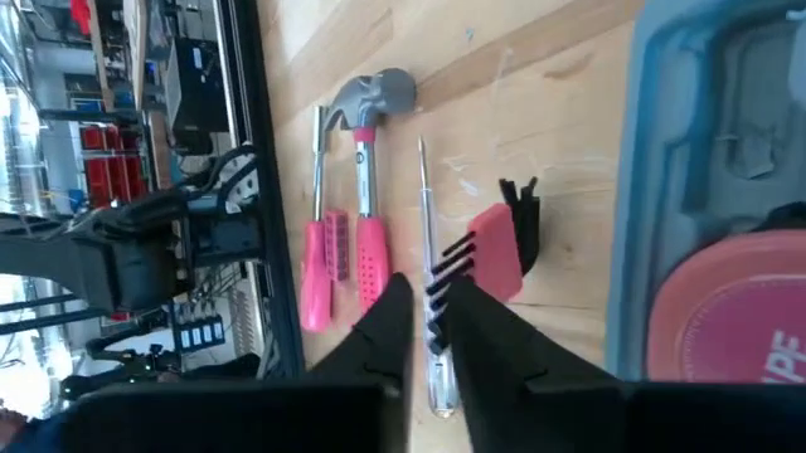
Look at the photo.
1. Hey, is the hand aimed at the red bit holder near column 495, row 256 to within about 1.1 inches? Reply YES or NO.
YES.
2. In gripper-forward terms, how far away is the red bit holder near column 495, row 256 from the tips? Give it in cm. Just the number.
1.3
